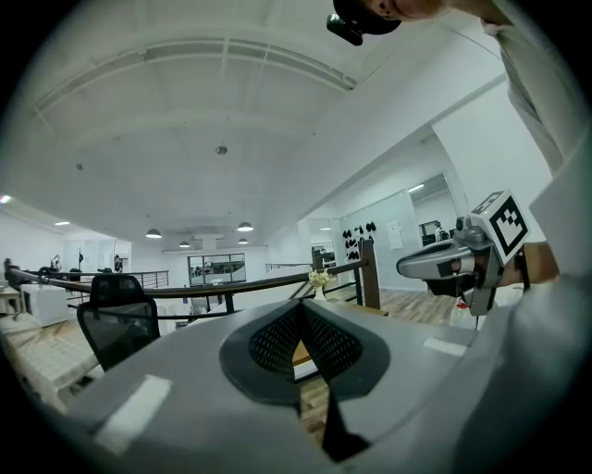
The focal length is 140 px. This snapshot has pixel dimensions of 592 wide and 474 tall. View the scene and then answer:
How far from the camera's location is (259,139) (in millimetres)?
2466

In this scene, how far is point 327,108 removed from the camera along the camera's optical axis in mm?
2019

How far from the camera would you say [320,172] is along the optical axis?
2.394m

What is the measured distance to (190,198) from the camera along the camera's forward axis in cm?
360.0

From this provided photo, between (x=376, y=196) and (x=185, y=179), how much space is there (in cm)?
513.5

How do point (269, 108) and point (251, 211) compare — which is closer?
point (269, 108)

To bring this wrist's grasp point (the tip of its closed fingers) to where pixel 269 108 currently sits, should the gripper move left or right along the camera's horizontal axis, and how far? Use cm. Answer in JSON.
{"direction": "left", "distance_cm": 48.4}

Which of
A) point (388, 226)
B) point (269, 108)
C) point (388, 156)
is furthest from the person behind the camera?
point (388, 226)

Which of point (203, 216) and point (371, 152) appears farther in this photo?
point (203, 216)

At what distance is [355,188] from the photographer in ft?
12.603

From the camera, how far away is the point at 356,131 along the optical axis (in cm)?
157.3

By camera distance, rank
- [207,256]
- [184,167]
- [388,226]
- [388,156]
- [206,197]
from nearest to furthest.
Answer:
[388,156]
[184,167]
[388,226]
[206,197]
[207,256]

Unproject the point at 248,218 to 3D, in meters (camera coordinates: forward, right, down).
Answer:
(5.423, -1.978, -0.656)

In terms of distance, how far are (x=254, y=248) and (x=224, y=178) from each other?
11.596 feet

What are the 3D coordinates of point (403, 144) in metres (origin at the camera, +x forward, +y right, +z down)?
(1.122, 1.130, -0.953)

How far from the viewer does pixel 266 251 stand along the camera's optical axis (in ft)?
19.875

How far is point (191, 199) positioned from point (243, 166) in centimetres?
212.3

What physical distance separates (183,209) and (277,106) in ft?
14.392

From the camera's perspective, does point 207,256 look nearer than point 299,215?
No

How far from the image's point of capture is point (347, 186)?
2.055m

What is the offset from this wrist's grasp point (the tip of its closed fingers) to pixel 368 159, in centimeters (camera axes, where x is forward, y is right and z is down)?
(137.2, 85.9, -96.5)

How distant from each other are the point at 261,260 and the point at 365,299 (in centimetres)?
500.1

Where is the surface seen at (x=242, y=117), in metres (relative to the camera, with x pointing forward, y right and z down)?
(1.911, -0.949, -2.035)

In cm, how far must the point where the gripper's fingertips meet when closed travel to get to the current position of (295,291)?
287.0

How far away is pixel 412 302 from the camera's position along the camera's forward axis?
209.6 centimetres

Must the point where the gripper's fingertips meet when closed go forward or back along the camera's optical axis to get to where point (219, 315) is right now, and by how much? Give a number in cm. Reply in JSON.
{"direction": "forward", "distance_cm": 84.1}

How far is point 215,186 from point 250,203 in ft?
4.560
